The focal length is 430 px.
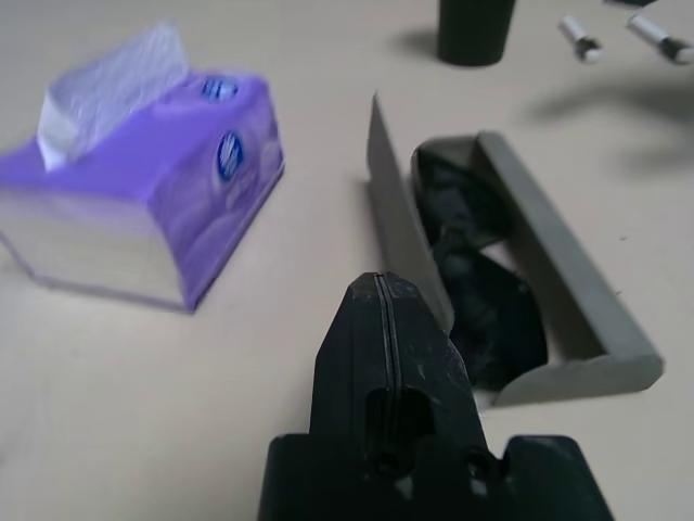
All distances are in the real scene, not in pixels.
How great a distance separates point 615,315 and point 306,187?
17.6 centimetres

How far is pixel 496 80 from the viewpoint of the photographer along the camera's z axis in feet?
1.169

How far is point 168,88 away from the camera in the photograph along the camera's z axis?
0.701 feet

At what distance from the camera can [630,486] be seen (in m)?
0.132

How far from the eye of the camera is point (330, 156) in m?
0.286

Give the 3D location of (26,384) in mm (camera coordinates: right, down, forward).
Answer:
(-134, 52, 173)

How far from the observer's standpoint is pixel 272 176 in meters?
0.252

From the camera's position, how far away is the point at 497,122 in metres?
0.305

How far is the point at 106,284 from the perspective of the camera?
0.648 ft

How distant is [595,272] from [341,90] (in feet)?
0.875

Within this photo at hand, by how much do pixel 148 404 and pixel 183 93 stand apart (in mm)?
147

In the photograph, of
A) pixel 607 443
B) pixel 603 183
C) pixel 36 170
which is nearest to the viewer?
pixel 607 443

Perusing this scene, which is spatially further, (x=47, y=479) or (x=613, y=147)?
(x=613, y=147)

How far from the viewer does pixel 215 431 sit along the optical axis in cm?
15.4

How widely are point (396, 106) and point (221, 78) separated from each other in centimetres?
15.2

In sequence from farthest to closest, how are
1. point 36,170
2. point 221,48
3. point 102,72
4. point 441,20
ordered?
point 221,48 > point 441,20 > point 102,72 > point 36,170

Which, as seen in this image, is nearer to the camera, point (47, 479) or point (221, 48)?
point (47, 479)

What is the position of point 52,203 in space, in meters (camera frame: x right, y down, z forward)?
(-0.119, -0.022, 0.169)

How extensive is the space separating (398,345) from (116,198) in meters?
0.127

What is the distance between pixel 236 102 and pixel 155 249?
8.7 cm

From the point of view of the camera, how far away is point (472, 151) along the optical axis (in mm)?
241

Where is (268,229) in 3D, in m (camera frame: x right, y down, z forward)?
(-0.045, -0.016, 0.234)

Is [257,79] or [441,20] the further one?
[441,20]
